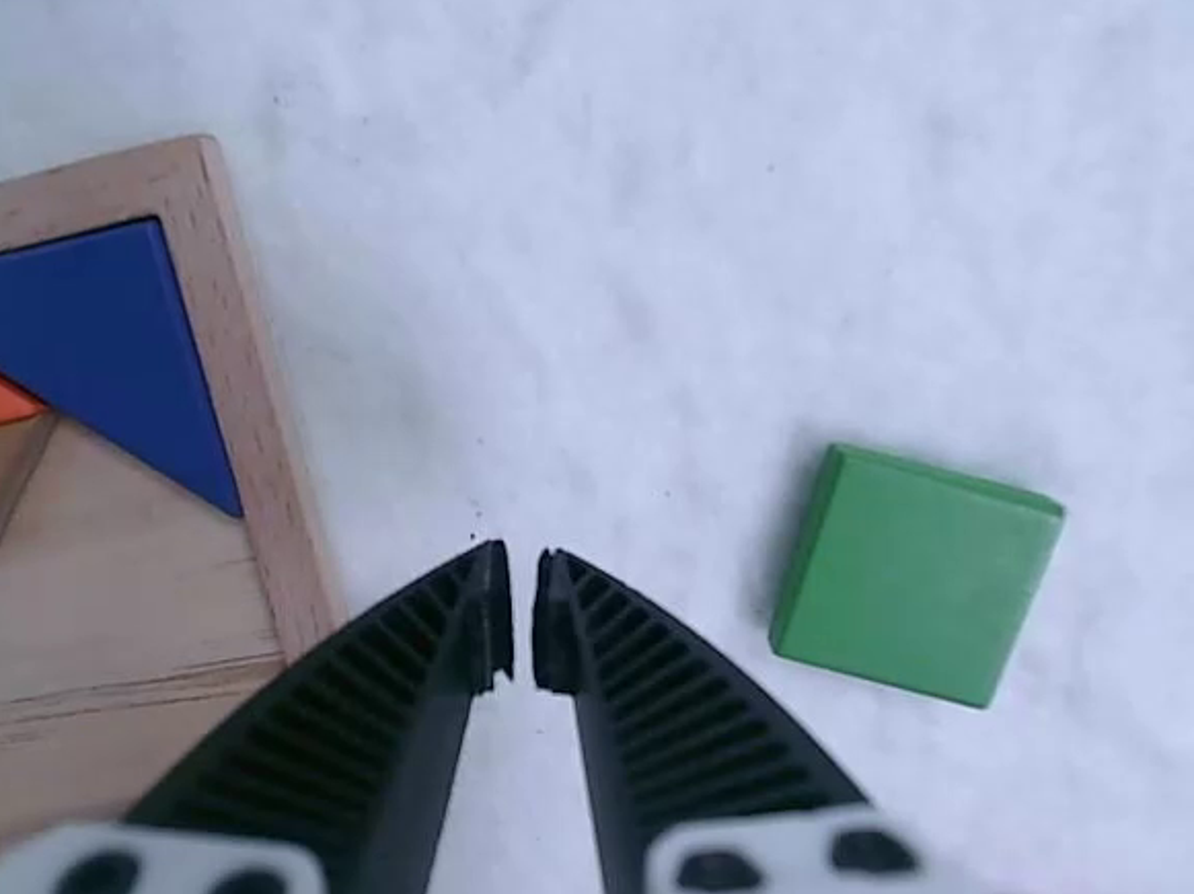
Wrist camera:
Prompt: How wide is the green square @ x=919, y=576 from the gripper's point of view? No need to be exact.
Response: 4 cm wide.

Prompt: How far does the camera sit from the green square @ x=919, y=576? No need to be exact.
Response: It's about 14 cm away.

